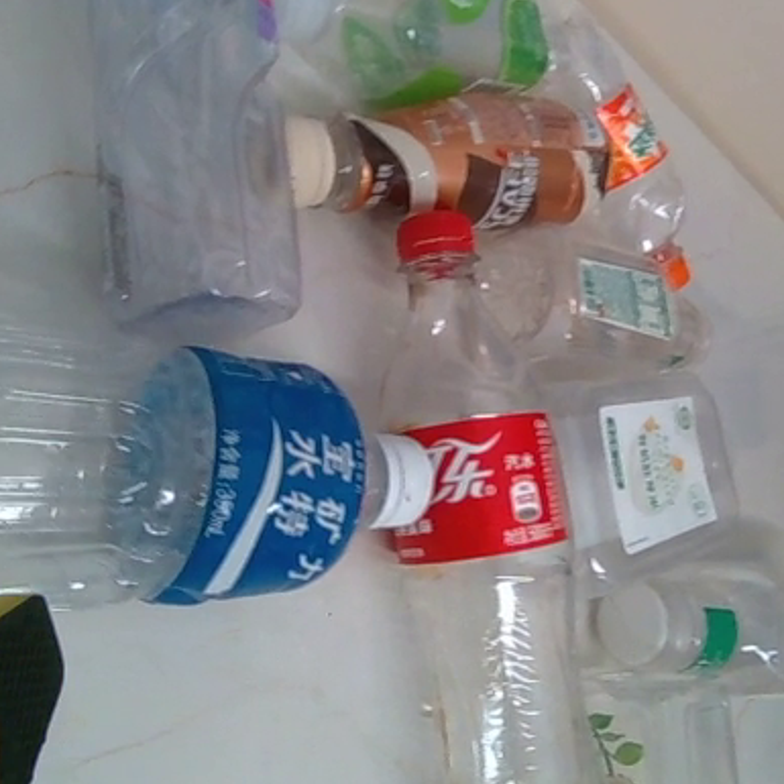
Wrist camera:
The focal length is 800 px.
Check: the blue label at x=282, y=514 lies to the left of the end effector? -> Yes.
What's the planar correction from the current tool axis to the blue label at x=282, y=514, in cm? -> left 4.1; down 5.4
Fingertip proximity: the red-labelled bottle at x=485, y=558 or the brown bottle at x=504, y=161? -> red-labelled bottle
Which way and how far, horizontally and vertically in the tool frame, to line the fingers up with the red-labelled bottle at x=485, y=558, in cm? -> right 1.3; down 10.7
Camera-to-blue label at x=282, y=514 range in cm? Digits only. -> 19.8
